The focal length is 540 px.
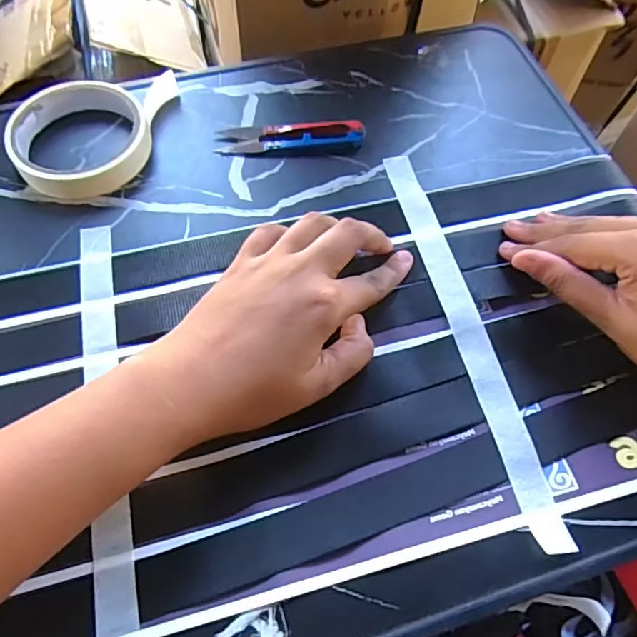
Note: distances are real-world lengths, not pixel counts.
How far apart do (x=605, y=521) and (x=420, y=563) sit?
0.097 m

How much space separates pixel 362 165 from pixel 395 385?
0.530 ft

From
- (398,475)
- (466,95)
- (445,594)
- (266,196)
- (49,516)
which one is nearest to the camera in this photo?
(49,516)

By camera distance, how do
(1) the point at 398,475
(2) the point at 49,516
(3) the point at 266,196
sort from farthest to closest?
(3) the point at 266,196, (1) the point at 398,475, (2) the point at 49,516

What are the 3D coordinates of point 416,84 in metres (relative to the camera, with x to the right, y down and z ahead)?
(0.075, -0.178, 0.413)

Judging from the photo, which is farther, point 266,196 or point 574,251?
point 266,196

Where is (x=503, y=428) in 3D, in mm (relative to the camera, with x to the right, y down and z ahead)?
(97, 58, 285)

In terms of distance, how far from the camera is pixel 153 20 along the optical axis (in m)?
0.603

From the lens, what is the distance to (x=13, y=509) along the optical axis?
0.663 feet

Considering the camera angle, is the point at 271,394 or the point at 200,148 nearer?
the point at 271,394

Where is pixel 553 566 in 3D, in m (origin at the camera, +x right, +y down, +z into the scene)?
(0.110, 0.116, 0.255)

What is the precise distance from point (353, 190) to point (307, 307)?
0.134 m

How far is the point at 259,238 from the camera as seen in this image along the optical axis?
29.4 cm

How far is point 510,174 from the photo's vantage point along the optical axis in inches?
14.82

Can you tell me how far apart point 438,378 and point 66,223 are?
249 mm

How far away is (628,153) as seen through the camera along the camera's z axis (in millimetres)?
642

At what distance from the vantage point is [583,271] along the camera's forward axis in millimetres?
287

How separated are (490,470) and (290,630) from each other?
123 mm

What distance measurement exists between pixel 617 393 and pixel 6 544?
0.301 m

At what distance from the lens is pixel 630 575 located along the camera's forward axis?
2.201ft

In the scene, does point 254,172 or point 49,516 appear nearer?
point 49,516

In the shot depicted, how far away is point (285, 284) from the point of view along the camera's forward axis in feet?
0.866

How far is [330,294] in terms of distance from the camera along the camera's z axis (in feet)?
0.863
